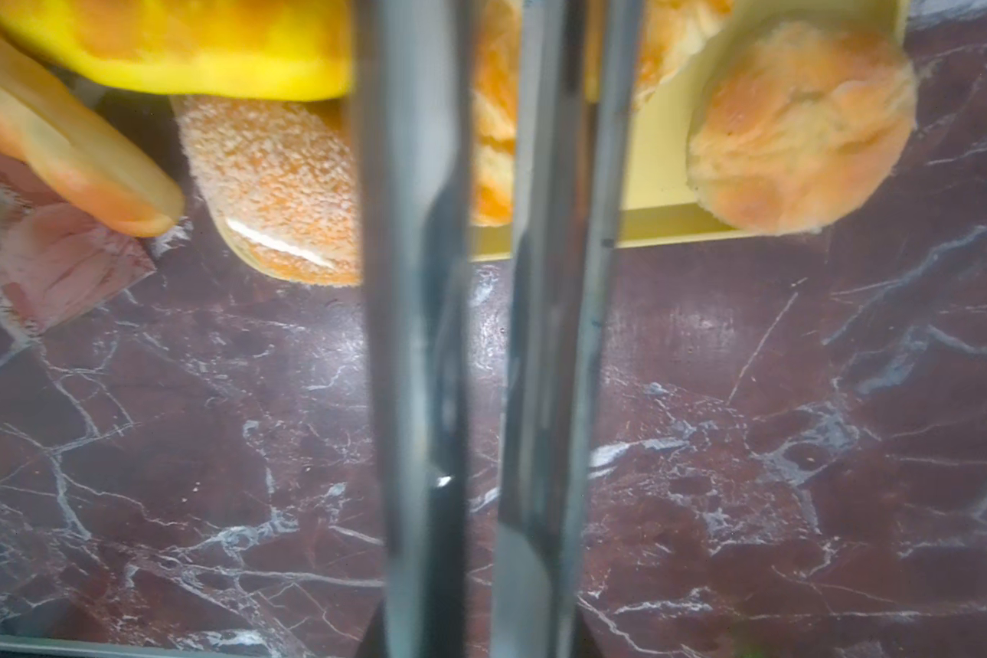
1. Teleop here, how wide is the bun seen at <799, 134> so I can set the jaws? Tell me briefly.
To fit around the bun seen at <799, 134>, the fingers should spread 2.4 in.
2. What distance is the bun seen at <799, 134> from the camera at? Tell me briefly.
The bun seen at <799, 134> sits 6.3 in from the camera.
